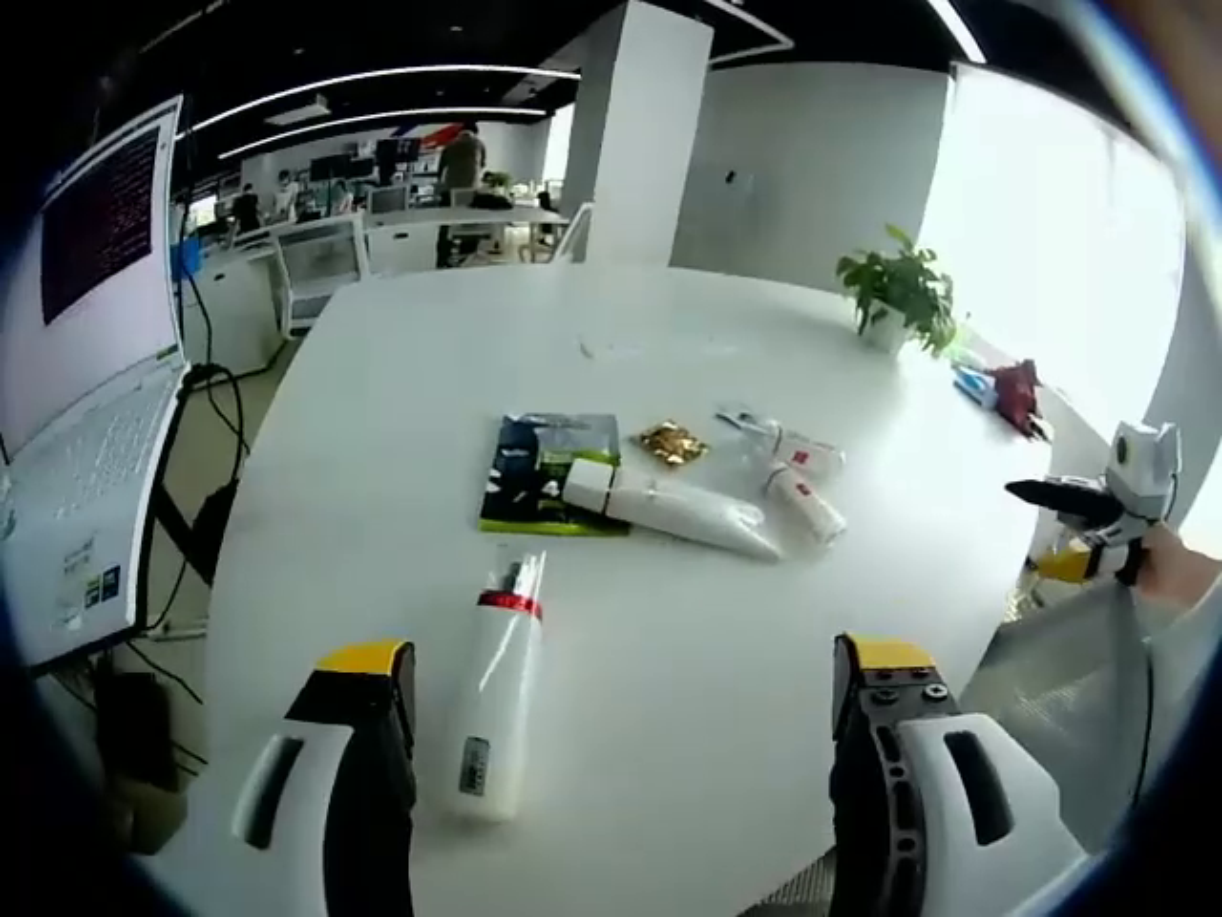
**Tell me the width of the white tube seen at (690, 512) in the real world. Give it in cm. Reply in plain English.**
Roughly 4.1 cm.

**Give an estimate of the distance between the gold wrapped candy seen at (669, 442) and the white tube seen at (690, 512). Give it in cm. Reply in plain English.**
~12.0 cm

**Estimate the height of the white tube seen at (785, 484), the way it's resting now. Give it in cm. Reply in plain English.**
It stands 2.9 cm high.

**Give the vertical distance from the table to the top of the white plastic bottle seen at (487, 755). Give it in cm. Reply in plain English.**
Its top is 4.0 cm up.

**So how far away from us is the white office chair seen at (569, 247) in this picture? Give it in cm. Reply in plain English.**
Roughly 184.6 cm from the viewpoint.

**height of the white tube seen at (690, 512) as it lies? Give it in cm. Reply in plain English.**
I'd say 3.0 cm.

